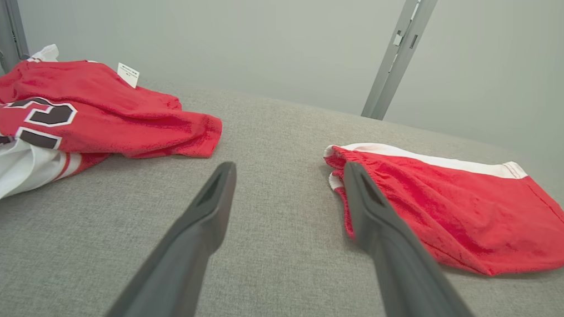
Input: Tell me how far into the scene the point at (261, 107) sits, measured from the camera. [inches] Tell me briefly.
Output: Looking through the camera, the point at (261, 107) is about 17.4 in away.
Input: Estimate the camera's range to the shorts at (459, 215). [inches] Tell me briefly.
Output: Along the camera's viewing axis, the shorts at (459, 215) is 9.8 in out.
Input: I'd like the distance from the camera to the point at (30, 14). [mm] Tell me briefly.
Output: Along the camera's viewing axis, the point at (30, 14) is 665 mm out.
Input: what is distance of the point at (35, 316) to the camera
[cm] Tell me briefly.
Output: The camera is separated from the point at (35, 316) by 15.7 cm.
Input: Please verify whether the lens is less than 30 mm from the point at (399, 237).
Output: No
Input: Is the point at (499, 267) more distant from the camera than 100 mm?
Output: Yes
